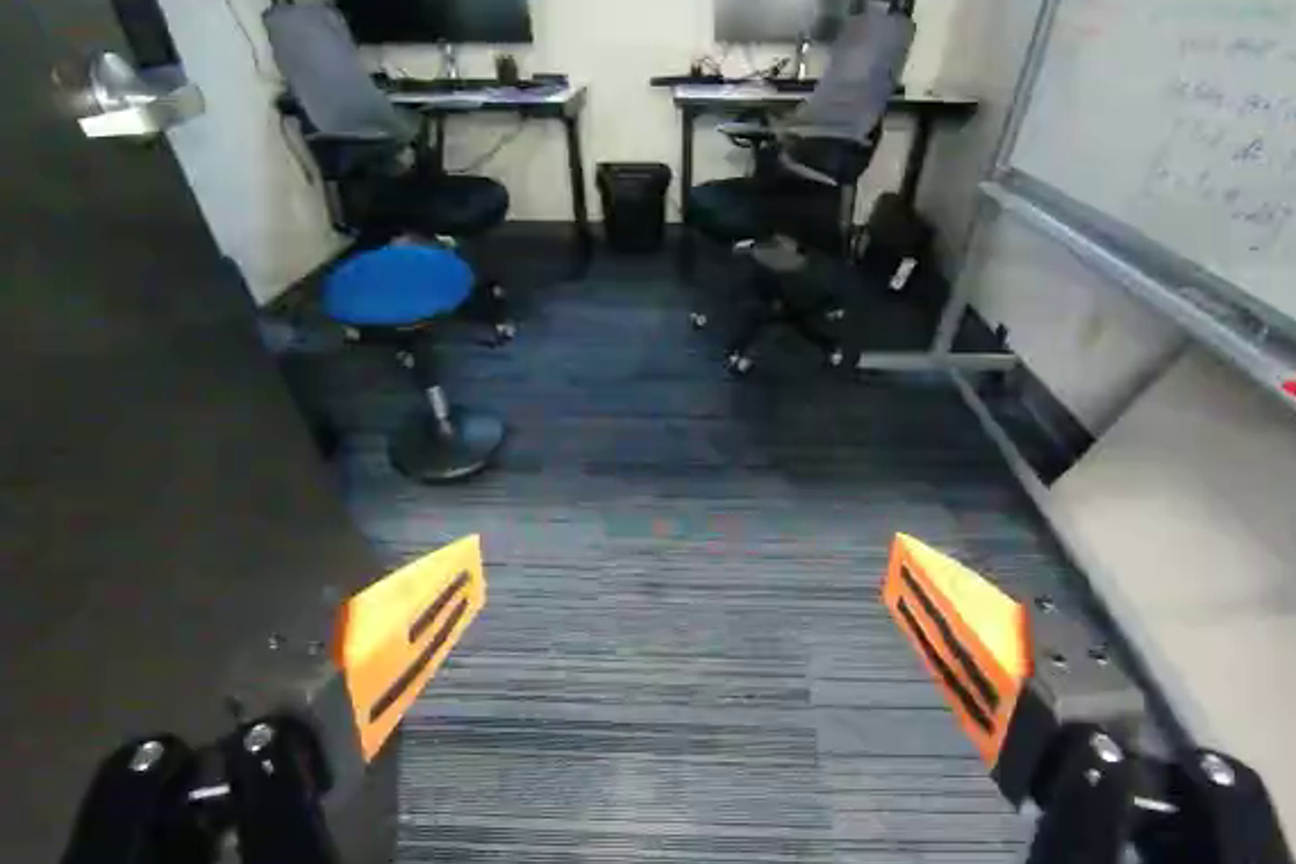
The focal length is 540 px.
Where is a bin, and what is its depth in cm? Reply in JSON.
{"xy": [633, 208], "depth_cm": 271.2}
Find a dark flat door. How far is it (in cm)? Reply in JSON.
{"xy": [108, 453], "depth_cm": 44.1}
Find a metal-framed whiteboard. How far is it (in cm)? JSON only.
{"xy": [1244, 110], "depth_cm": 81.8}
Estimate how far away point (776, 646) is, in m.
1.142
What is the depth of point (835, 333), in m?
2.185
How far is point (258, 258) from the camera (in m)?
2.174
